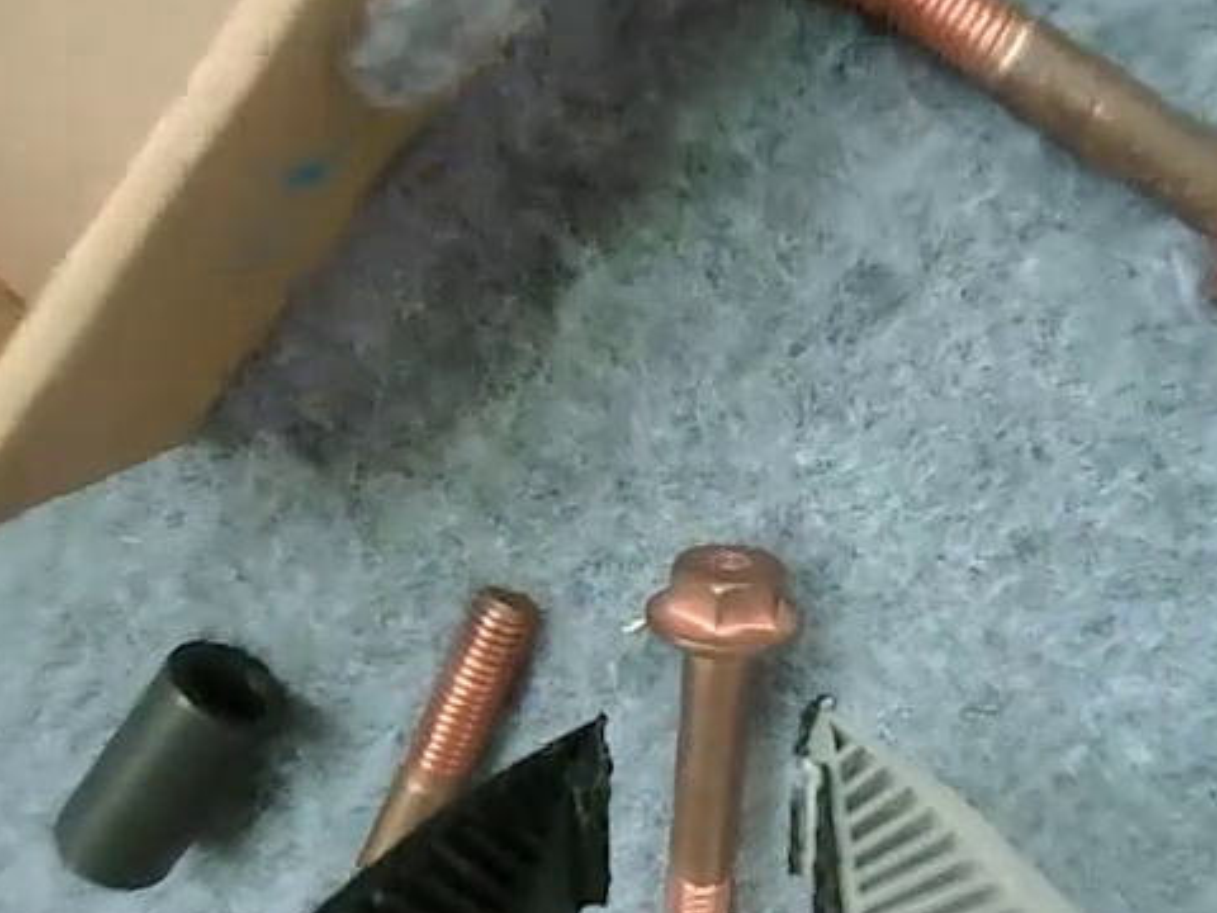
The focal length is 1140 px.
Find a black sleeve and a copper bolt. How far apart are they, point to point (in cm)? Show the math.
Black sleeve: pixel (171, 764), depth ≈ 15.6 cm
Copper bolt: pixel (706, 764), depth ≈ 15.6 cm
Offset in the image plane ≈ 7.3 cm
Depth offset = 15.6 − 15.6 = 0.0 cm
Distance = √(offset in the image plane² + depth offset²) = √(7.3² + 0.0²) = 7.3 cm
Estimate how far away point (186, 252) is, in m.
0.109
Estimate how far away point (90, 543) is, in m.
0.165
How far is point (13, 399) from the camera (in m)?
0.104
